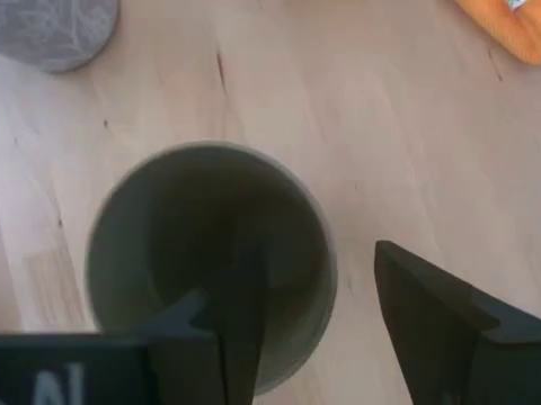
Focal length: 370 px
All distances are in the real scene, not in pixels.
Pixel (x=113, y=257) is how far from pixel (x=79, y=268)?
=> about 15.3 cm
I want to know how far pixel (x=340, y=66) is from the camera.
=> about 23.4 cm
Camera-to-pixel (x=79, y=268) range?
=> about 24.8 cm
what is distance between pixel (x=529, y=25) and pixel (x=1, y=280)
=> about 36.5 cm
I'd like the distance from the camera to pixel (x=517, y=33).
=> about 20.1 cm
